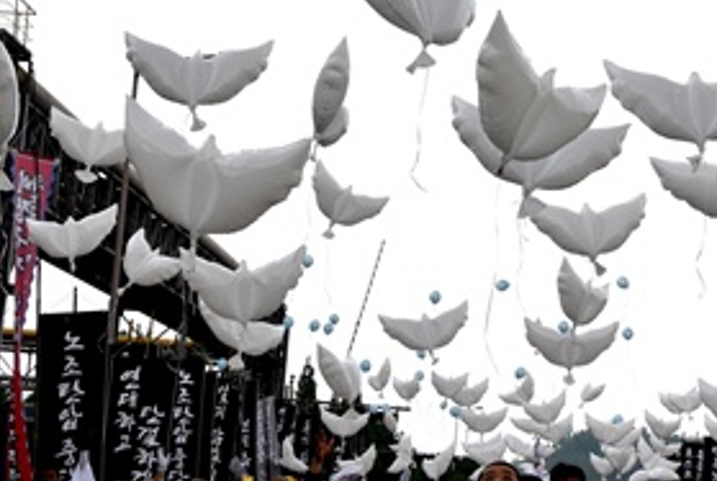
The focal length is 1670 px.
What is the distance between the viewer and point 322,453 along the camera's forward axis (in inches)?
335

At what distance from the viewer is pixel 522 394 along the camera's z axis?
33656mm

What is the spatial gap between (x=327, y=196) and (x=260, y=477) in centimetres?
447

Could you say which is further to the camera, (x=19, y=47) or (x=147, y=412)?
(x=19, y=47)

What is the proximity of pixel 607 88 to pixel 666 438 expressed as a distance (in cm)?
3307

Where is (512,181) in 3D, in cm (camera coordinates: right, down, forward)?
(102, -39, 1099)

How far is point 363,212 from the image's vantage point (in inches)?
595

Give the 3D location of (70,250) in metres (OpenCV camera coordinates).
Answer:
(-2.68, 0.09, 15.86)

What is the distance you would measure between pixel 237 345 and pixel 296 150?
471 centimetres

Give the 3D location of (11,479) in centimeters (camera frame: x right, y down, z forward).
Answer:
(-347, 239, 1716)

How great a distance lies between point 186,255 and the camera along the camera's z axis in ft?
39.9

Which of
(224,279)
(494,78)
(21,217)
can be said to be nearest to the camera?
(494,78)

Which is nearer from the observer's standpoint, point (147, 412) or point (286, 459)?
point (147, 412)

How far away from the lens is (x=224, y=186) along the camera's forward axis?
1094 cm

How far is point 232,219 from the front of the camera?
11.2 m

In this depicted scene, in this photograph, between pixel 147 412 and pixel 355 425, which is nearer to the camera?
pixel 147 412

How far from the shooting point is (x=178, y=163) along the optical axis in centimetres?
1094

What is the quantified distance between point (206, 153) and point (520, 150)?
2.17 metres

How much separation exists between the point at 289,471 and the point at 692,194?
11.1 meters

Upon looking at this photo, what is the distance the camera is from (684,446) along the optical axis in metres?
45.3

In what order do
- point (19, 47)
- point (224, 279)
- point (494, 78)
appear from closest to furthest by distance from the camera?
point (494, 78) → point (224, 279) → point (19, 47)

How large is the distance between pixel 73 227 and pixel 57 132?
5.10 feet

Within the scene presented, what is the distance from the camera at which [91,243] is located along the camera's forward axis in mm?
16183
